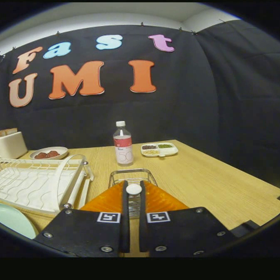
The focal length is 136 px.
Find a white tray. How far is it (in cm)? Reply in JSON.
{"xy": [159, 148], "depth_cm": 57.3}
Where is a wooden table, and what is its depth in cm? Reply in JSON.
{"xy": [213, 184], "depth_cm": 26.2}
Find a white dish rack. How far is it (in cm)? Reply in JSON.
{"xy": [25, 182], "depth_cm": 30.7}
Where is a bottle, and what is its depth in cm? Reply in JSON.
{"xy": [123, 143], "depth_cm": 43.2}
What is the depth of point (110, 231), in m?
0.055
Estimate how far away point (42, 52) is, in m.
0.646
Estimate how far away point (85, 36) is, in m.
0.657
